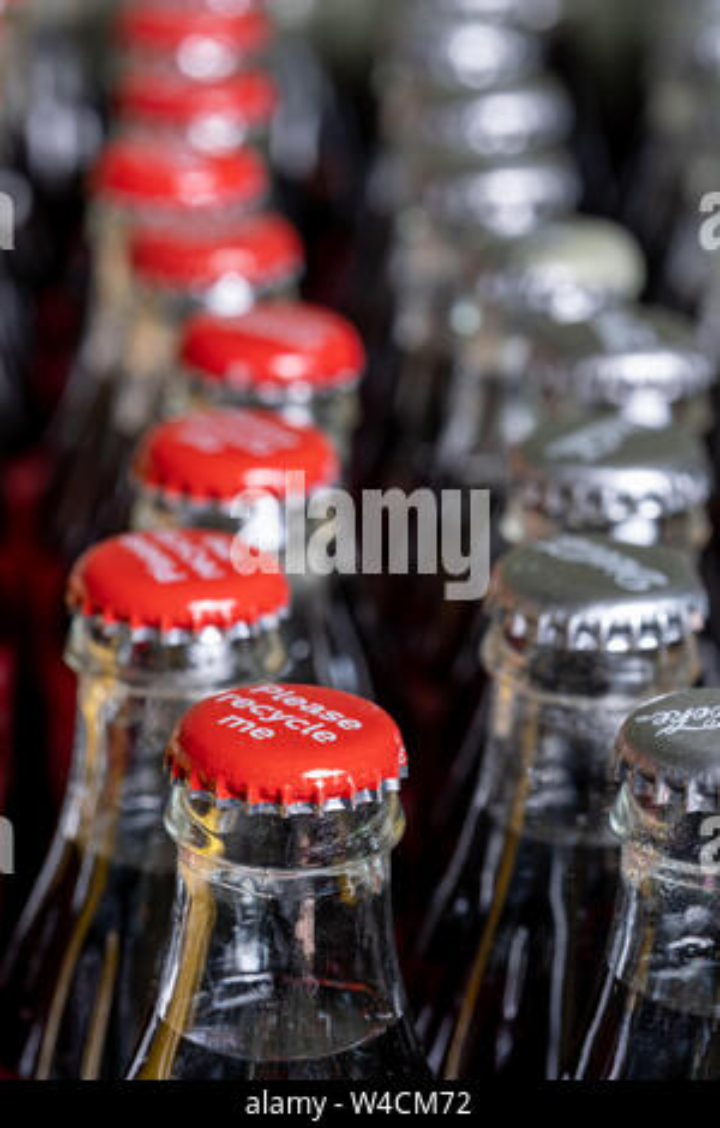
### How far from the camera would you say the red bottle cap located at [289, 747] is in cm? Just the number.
38.0

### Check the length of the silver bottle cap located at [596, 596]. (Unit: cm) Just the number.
3.3

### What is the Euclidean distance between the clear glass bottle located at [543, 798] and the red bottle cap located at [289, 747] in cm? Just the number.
6.8

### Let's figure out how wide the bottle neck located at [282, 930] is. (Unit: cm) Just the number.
2.9

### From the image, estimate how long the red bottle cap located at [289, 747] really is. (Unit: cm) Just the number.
3.1

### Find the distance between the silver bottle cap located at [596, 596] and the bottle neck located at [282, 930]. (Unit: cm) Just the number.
7.8

